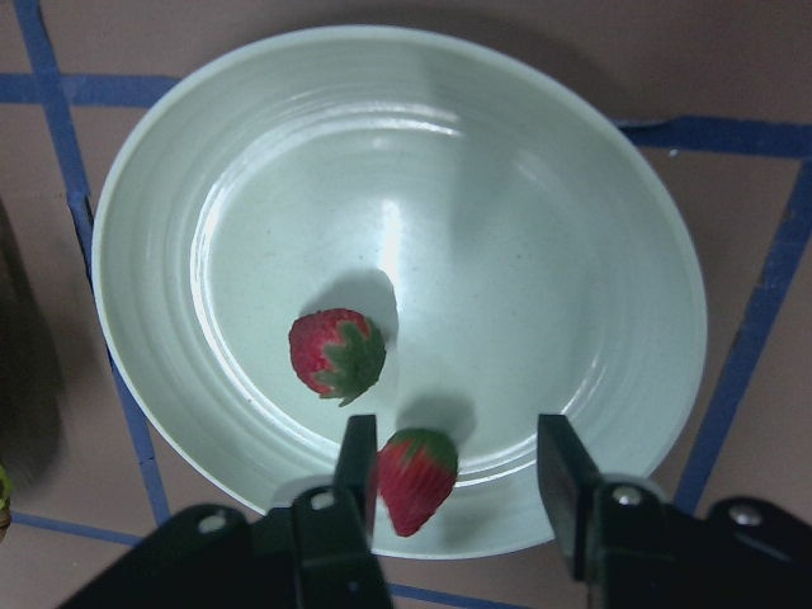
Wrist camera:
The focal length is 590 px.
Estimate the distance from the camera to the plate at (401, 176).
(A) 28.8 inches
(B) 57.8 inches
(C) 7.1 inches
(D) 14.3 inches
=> C
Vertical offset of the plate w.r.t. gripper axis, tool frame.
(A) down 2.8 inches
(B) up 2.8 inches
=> B
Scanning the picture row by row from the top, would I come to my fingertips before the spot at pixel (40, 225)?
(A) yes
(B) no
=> B
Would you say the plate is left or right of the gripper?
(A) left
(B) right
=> A
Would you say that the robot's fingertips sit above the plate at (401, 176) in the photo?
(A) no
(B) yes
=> A
